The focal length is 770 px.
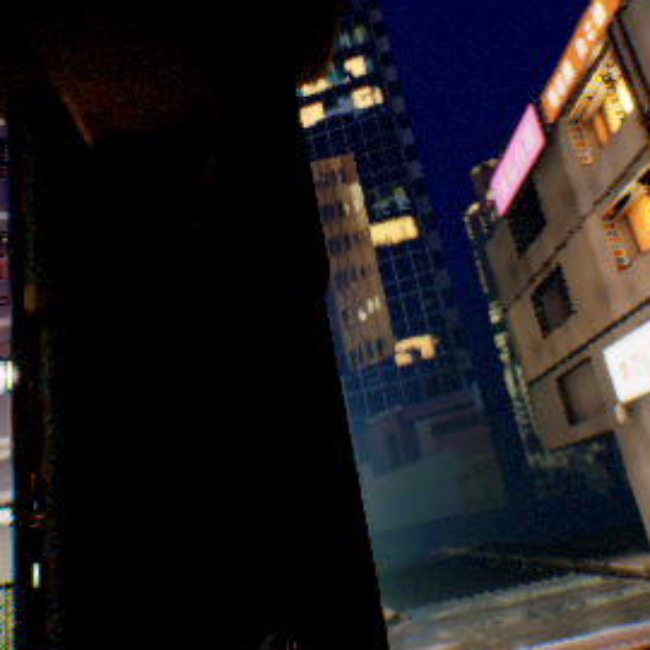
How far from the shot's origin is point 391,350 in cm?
4592

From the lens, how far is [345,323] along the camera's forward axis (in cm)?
4887

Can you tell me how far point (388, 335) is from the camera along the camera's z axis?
151 feet

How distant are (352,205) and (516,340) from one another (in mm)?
20388

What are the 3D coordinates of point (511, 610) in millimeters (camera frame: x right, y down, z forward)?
(4116, 5960, 18262)

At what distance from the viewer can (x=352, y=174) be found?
48557 millimetres

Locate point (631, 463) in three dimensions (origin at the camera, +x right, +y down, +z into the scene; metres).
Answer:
(8.56, 3.57, 22.35)

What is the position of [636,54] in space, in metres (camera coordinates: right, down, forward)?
(7.13, -6.23, 16.58)

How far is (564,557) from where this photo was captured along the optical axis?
25465 mm

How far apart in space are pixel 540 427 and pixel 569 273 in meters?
8.32

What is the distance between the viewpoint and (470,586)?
25069mm

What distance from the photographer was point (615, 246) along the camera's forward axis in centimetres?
2045

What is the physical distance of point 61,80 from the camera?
6991 millimetres

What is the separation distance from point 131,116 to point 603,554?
20.7 m

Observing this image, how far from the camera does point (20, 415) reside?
8391mm
